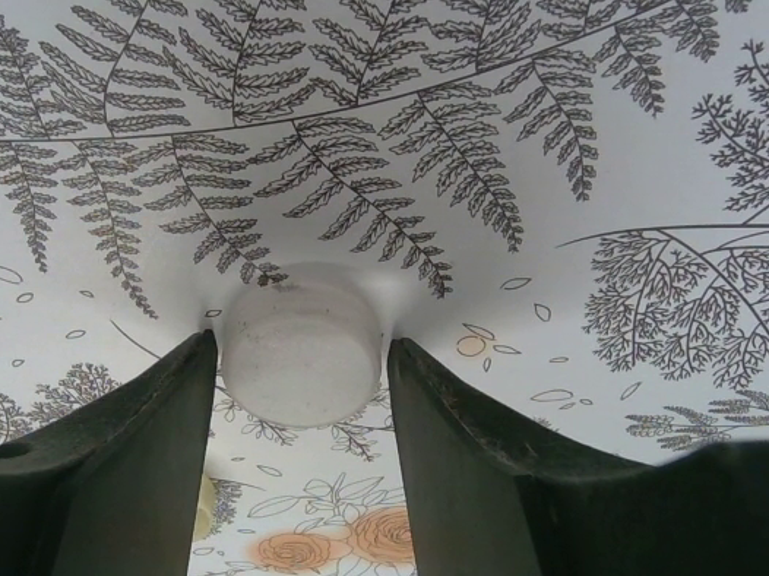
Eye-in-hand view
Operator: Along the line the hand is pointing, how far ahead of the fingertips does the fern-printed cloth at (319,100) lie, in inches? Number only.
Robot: 0.6
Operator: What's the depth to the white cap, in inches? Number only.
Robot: 5.3
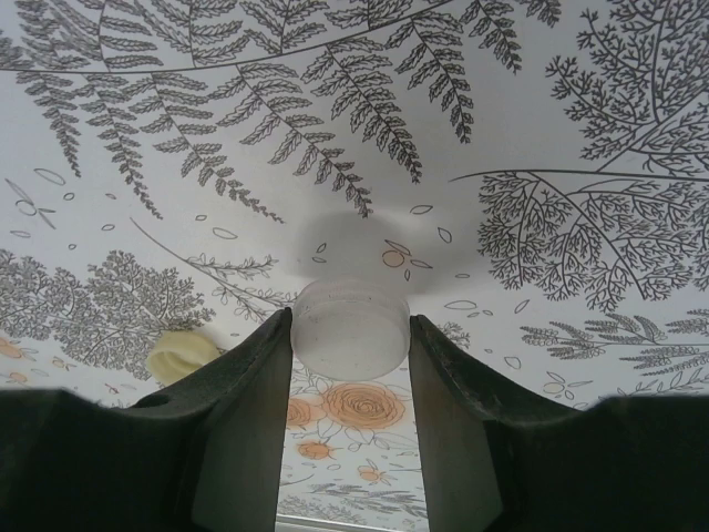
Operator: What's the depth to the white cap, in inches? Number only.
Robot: 5.2
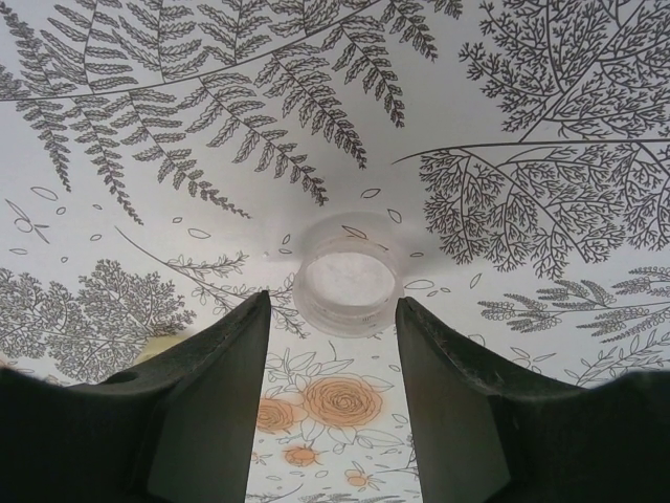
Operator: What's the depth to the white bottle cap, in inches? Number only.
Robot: 6.4
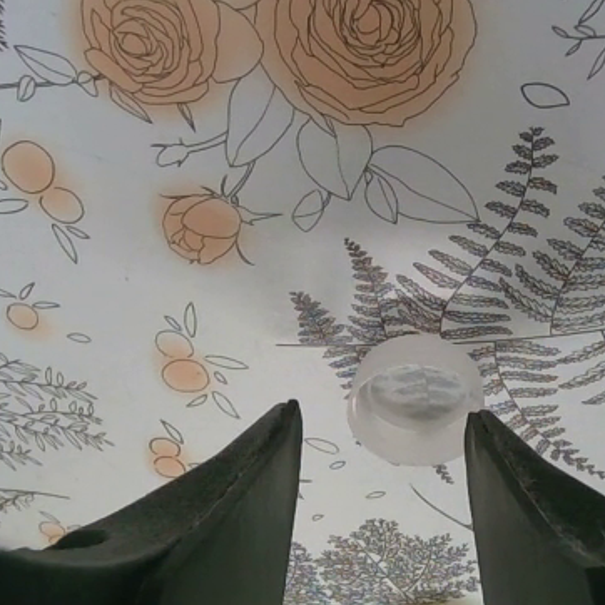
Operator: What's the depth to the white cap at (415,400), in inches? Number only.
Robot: 6.4
